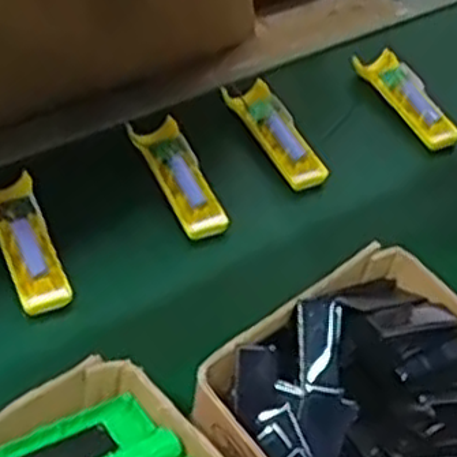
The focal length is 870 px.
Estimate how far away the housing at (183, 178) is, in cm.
88.1
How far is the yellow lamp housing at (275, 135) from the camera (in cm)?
95.5
